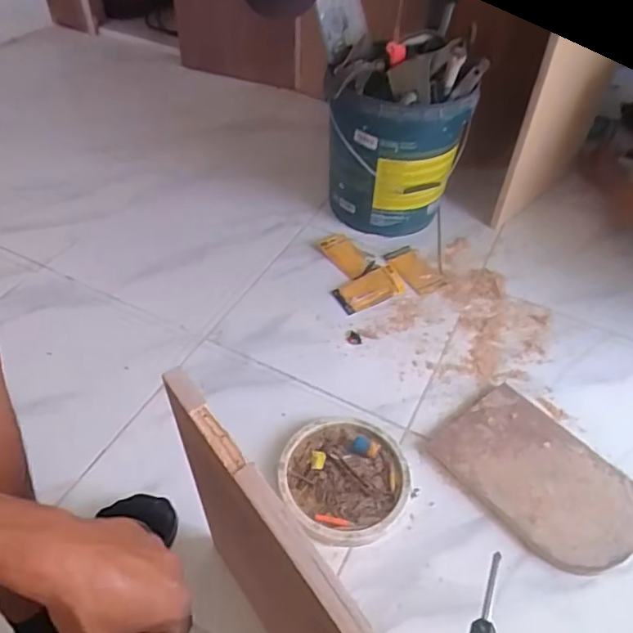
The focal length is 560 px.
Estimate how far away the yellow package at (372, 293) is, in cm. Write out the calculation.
Edge pixels: (340, 305), (397, 275)
Real size: about 12.6 cm
Size in the image = sqrt((397 - 340)^2 + (305 - 275)^2) = 64 px
Distance from the camera = focal length * real size / size in the image = 560 * 12.6 / 64 = 110.2 cm
